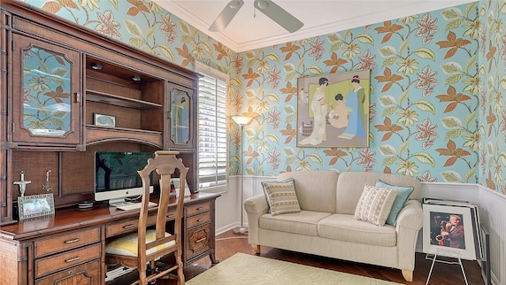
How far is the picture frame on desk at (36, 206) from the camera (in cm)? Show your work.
Opposite edges: (18, 208), (54, 204)
True size ≈ 25.9 cm
Size in pixels = sqrt((54 - 18)^2 + (208 - 204)^2) = 36 px
Focal length ≈ 280 px
Distance = focal length * true size / size in pixels = 280 * 25.9 / 36 = 201.4 cm
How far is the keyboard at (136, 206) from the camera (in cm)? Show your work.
Opposite edges: (116, 207), (156, 203)
True size ≈ 35.1 cm
Size in pixels = sqrt((156 - 116)^2 + (207 - 203)^2) = 40 px
Distance = focal length * true size / size in pixels = 280 * 35.1 / 40 = 245.7 cm
